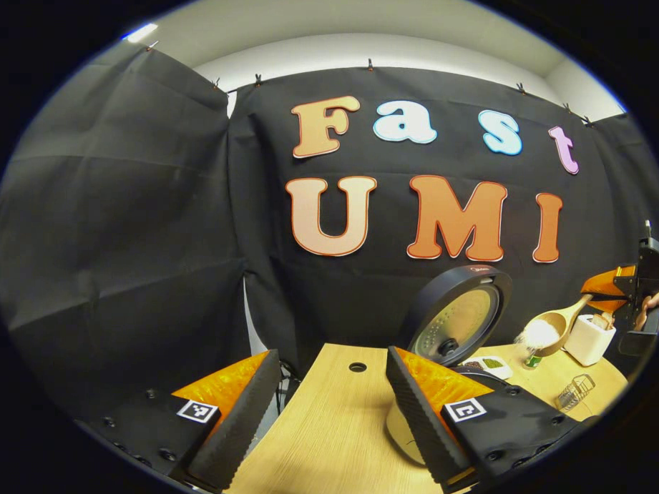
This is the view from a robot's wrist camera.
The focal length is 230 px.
**Question:** Would you say the spot at pixel 365,262 is behind the spot at pixel 255,297, depth-wise, from the camera's view?
**Answer:** nope

**Question:** Please give distance of the spot at pixel 479,178 from the spot at pixel 365,262. Round it.
**Answer:** 54 cm

**Question:** farther from camera: the spot at pixel 479,178 or the spot at pixel 373,415?
**Answer:** the spot at pixel 479,178

**Question:** Distance of the spot at pixel 446,105 from the lens? Round it.
**Answer:** 64 cm

**Question:** How far off is the spot at pixel 370,218 from whoever took this picture? Round it.
**Answer:** 76 cm

**Question:** I'd like the distance from the camera to the spot at pixel 460,194. Round it.
**Answer:** 66 cm

